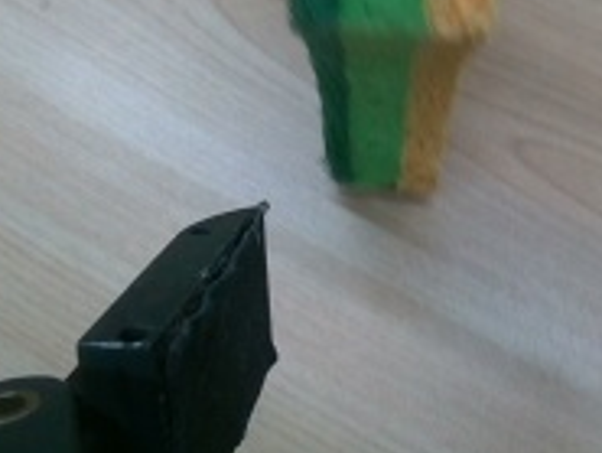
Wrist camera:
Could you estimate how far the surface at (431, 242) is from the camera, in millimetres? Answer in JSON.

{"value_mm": 169}

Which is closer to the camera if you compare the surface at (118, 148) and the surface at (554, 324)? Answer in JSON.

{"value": "surface at (554, 324)"}

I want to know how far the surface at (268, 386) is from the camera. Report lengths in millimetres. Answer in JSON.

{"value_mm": 166}

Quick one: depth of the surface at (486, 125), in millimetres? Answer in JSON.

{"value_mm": 175}

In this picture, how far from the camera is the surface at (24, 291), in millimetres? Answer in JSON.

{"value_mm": 180}

